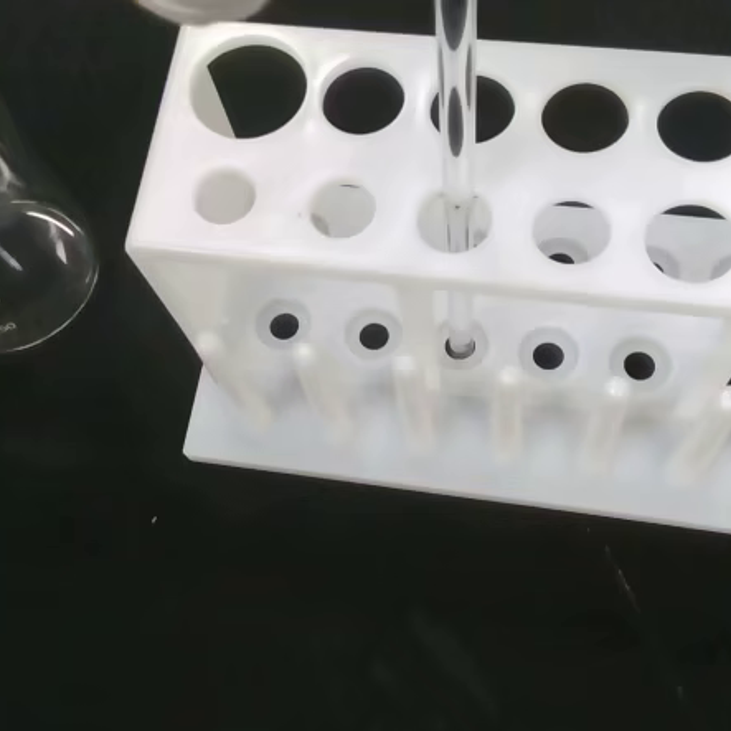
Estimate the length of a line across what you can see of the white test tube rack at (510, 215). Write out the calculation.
True span ~ 13.1 cm
Opposite edges: (501, 500), (562, 47)
Apparent span = sqrt((562 - 501)**2 + (500 - 47)**2) = 457 px
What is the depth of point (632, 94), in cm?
25.4
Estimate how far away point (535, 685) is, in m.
0.29
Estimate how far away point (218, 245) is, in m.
0.25
